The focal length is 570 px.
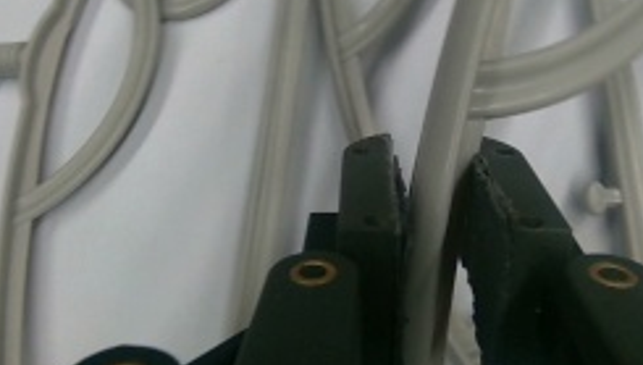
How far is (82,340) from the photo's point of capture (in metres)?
0.197

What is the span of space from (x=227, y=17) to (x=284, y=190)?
73 mm

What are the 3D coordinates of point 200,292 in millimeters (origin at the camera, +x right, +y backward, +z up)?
(-38, -191, -35)

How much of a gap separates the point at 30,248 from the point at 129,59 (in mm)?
75

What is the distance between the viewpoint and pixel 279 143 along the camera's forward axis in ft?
0.641

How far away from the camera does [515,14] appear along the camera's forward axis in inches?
7.37

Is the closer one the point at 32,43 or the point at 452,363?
the point at 452,363

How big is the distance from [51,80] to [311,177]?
11.2cm

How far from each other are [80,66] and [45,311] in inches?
3.57

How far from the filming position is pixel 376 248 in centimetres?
7.8

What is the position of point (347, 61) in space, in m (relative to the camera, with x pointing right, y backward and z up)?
(0.009, -0.190, 0.041)

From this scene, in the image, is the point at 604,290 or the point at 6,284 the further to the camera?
the point at 6,284

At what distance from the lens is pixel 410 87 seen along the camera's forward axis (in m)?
0.190

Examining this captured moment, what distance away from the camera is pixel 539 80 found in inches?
3.94

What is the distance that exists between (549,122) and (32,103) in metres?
0.187

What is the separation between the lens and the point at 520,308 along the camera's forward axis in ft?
0.248

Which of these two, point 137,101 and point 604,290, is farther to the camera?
point 137,101

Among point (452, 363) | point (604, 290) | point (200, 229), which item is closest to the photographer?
point (604, 290)

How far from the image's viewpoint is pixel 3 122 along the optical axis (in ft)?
0.752

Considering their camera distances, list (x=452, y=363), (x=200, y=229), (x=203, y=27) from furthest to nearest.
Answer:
(x=203, y=27)
(x=200, y=229)
(x=452, y=363)

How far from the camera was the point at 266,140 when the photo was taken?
0.645 ft

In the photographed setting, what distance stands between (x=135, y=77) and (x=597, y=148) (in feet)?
0.536

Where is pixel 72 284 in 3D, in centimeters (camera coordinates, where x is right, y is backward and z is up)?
(-8.3, -20.3, -3.4)
